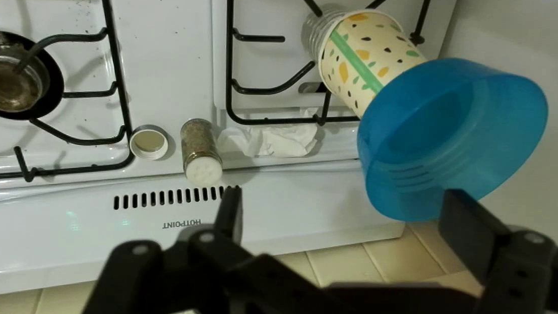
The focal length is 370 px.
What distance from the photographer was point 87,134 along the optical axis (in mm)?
457

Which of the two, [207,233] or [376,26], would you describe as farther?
[376,26]

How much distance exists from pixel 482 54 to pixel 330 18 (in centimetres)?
20.0

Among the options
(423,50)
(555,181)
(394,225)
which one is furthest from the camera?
(394,225)

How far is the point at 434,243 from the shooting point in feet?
1.761

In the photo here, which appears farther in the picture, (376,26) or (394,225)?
(394,225)

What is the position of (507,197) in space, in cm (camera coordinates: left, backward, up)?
(-26.1, -43.0, -4.6)

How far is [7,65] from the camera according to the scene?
0.376m

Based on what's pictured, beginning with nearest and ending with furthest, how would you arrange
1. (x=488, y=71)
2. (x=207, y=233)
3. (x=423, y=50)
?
(x=207, y=233), (x=488, y=71), (x=423, y=50)

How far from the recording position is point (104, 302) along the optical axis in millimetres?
86

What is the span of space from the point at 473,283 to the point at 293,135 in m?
0.296

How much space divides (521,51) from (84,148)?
50.8 centimetres

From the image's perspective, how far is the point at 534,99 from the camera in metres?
0.219

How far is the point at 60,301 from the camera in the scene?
42.3 cm

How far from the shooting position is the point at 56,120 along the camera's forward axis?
43.6cm

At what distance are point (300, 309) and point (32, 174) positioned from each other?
18.39 inches

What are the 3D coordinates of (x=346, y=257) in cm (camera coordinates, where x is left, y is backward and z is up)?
(-9.2, -50.4, -13.8)

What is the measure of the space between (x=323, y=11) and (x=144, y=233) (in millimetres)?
329

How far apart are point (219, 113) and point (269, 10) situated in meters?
0.136

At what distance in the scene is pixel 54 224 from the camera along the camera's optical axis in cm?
42.7

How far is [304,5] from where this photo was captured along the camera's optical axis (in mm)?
411

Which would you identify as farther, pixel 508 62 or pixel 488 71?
pixel 508 62

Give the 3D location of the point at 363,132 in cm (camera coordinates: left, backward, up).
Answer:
(-5.6, -24.8, 1.6)
